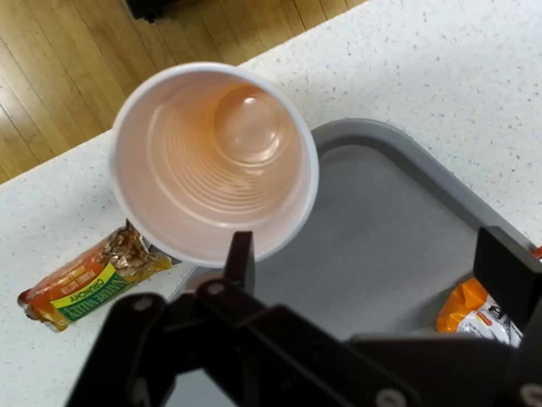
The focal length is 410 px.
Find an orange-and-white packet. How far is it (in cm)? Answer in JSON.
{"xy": [464, 305], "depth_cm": 29.4}
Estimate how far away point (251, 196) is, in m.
0.249
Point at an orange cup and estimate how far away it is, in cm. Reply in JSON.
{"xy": [193, 169], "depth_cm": 24.3}
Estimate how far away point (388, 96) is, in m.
0.279
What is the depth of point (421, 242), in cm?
31.1
